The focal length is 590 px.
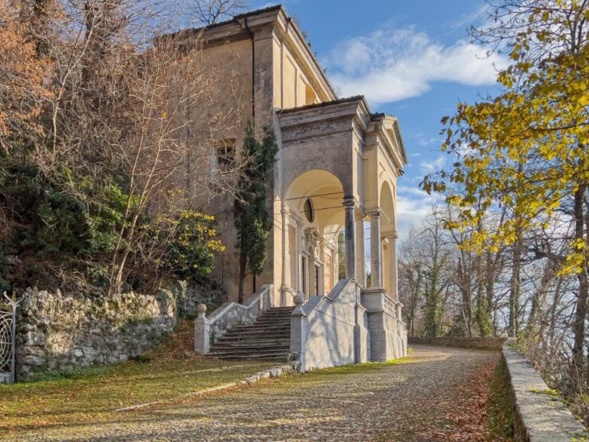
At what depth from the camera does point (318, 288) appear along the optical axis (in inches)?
1008

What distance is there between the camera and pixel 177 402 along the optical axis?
349 inches

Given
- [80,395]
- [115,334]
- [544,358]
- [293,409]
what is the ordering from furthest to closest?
1. [115,334]
2. [544,358]
3. [80,395]
4. [293,409]

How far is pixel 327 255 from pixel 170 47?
13572mm

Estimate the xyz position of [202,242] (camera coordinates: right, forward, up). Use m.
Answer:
(-2.86, 18.24, -0.67)

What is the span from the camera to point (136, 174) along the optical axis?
14.9 meters

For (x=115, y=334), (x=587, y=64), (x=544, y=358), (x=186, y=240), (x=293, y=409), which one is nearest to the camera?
(x=587, y=64)

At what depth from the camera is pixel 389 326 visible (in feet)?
71.3

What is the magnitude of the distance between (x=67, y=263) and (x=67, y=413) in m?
8.33

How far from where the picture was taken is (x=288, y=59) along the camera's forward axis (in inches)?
861

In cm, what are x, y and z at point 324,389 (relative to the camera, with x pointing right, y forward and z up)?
(51, 1035, -293)

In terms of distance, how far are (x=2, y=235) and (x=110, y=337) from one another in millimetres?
3827

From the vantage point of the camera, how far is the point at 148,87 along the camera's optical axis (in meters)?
14.8

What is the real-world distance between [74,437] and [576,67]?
253 inches

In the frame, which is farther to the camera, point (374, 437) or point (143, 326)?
point (143, 326)

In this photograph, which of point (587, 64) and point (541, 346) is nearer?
point (587, 64)

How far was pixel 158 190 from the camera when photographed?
15784 mm

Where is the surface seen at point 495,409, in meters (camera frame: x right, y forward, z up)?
(2.57, 7.70, -2.41)

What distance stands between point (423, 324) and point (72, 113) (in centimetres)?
3334

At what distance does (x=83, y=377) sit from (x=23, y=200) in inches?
234

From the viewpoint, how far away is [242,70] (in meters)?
20.9

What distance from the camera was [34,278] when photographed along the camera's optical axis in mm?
14925

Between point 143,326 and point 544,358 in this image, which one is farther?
point 143,326
